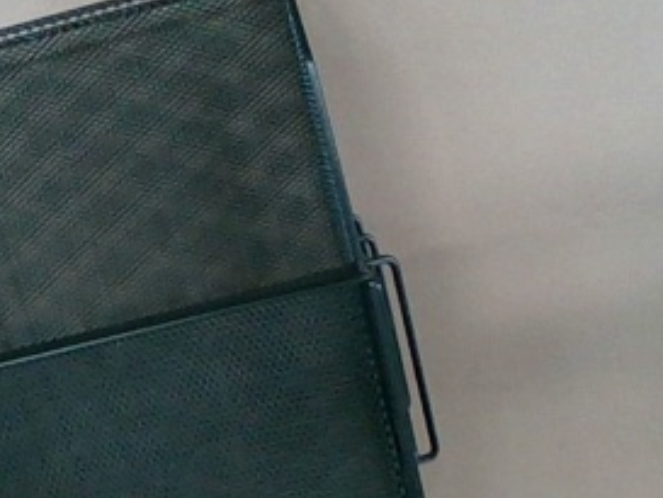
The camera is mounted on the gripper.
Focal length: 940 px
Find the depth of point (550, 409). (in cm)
54.9 centimeters
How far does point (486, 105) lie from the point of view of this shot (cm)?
51.6 centimeters
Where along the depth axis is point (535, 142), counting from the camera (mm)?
522 millimeters
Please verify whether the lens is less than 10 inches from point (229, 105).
no
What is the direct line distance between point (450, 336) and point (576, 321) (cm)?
7.0 centimeters
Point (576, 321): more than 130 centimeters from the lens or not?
no
